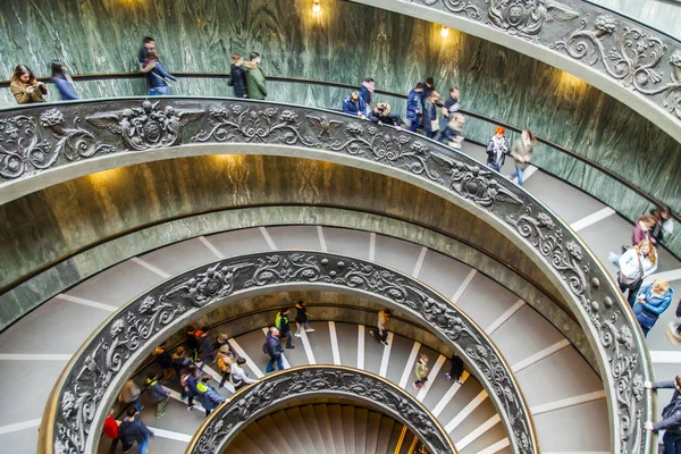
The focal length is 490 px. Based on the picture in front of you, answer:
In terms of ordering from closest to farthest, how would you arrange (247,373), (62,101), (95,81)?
(62,101) < (95,81) < (247,373)

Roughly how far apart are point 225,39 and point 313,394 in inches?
378

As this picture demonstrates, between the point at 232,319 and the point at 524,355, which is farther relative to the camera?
the point at 232,319

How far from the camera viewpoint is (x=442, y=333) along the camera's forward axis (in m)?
11.7

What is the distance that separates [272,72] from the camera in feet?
39.6

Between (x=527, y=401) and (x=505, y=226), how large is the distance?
335cm

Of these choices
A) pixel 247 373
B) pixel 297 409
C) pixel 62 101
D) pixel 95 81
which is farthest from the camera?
pixel 297 409

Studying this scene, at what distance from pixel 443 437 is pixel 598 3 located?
31.8 ft

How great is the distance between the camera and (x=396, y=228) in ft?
43.7

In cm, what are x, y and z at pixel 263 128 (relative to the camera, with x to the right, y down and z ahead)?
(-169, -217, 1078)

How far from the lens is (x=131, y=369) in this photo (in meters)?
9.74

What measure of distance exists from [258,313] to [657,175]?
10.5 m

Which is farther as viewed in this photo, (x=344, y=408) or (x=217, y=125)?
(x=344, y=408)

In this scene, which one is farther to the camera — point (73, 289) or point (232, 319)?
point (232, 319)

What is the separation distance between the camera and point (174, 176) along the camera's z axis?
11.7 metres

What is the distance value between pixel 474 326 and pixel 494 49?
6136 millimetres

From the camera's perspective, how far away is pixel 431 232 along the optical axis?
12898mm

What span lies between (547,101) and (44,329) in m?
11.3

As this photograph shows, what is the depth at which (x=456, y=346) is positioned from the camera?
11414mm

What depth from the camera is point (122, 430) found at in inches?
376

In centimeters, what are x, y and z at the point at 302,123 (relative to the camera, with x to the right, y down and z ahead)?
(-85, -233, 1093)

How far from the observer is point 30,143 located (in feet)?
26.7

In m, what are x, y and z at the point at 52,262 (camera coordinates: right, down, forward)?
(-5.88, 0.73, 9.97)
